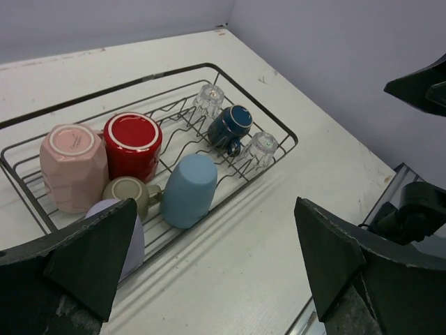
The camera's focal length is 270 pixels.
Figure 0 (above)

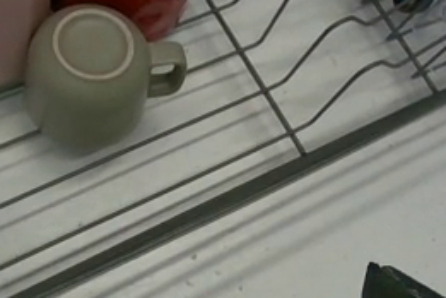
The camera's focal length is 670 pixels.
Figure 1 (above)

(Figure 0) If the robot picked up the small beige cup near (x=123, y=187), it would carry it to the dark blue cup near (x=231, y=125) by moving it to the right in the frame.
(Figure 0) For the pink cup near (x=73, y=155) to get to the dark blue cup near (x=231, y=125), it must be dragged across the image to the right.
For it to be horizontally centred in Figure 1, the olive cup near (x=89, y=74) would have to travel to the right.
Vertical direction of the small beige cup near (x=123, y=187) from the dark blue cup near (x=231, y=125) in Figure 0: down
